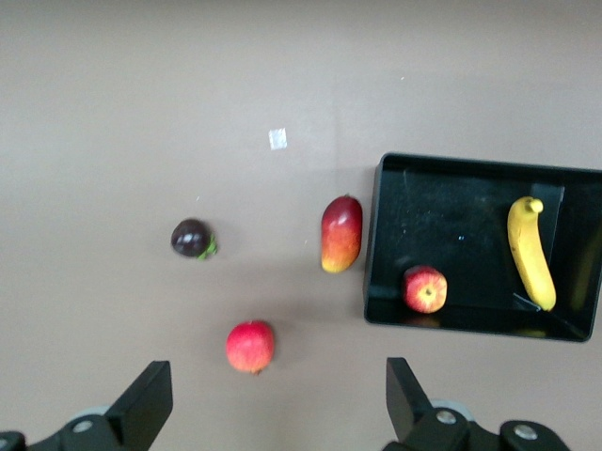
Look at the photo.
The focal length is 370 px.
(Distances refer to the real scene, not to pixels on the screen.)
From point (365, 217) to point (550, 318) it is 0.328 meters.
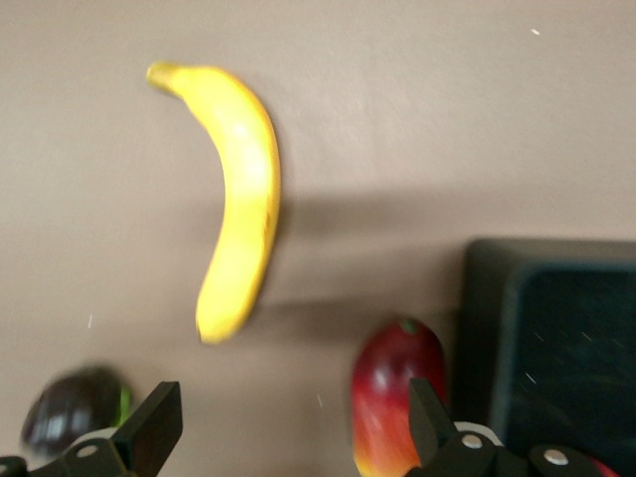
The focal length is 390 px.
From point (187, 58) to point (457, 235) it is 0.219 meters.
